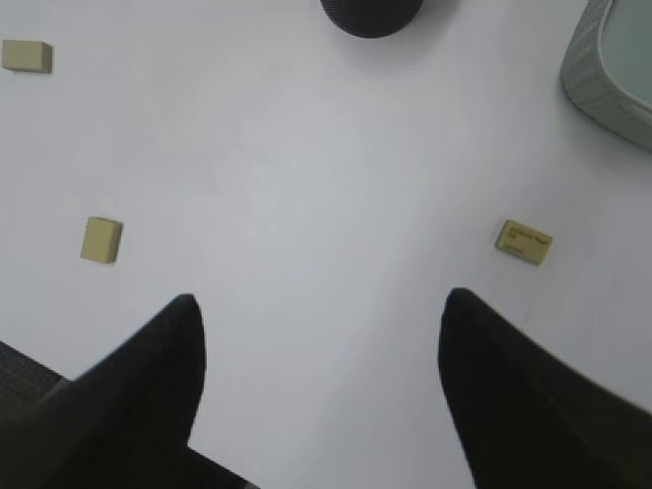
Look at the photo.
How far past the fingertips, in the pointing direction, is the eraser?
20.7 cm in the pointing direction.

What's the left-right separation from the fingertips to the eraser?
Something like 14.2 cm right.

